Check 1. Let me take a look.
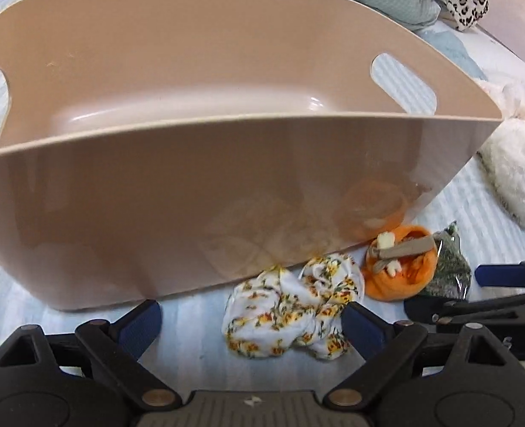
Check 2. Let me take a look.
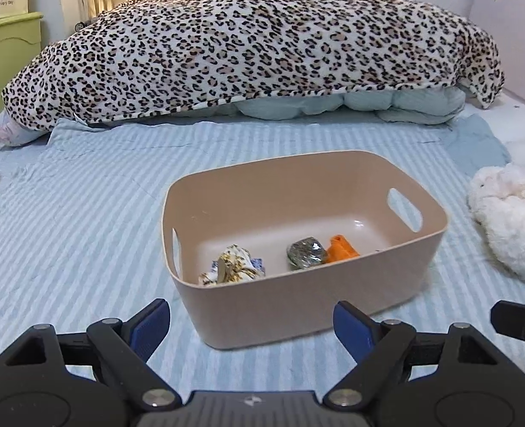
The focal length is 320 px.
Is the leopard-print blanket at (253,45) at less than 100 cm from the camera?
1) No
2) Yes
2

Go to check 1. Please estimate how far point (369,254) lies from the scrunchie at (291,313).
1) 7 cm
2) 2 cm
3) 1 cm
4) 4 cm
1

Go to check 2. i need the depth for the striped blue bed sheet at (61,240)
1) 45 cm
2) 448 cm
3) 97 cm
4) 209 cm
1

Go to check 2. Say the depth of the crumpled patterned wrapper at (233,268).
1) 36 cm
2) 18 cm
1

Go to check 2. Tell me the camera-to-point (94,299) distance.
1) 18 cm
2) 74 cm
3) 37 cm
3

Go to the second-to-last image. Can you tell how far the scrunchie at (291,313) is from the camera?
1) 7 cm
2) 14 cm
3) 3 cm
2

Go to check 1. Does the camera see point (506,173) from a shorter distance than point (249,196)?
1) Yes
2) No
2

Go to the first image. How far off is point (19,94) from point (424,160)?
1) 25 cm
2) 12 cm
1

